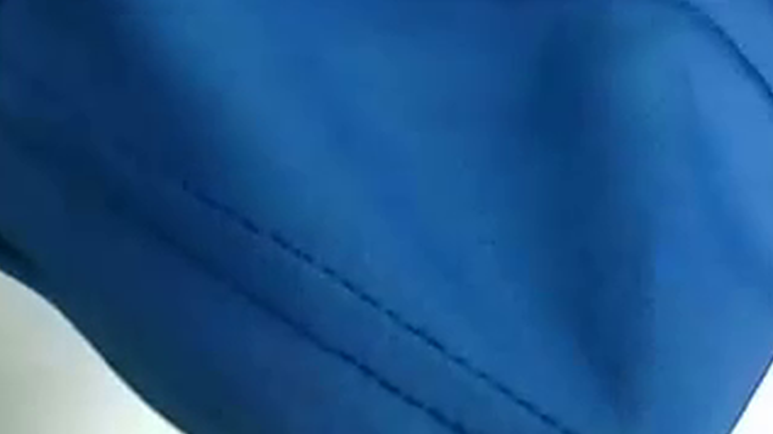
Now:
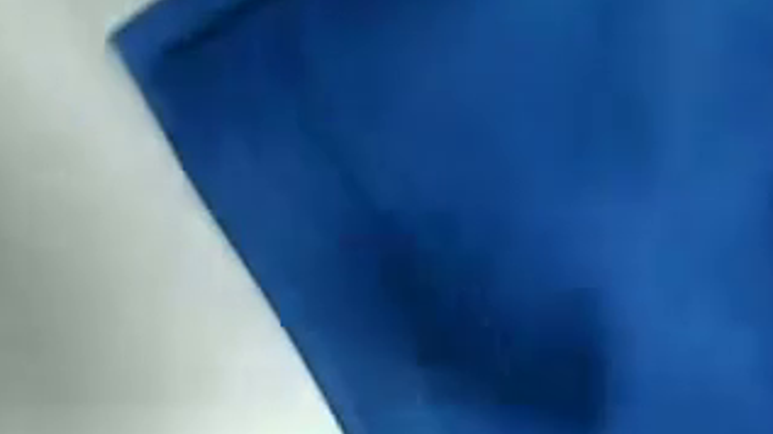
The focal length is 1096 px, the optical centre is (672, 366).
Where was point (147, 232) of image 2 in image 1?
out of view
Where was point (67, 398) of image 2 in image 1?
out of view
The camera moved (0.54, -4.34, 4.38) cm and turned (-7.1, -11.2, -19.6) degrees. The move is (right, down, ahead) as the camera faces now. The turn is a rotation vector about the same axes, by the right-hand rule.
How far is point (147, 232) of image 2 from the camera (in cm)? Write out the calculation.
Match in image 1: out of view, so can't triangulate
Depth: about 12.6 cm
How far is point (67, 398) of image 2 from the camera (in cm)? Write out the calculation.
Match in image 1: out of view, so can't triangulate
Depth: about 13.2 cm
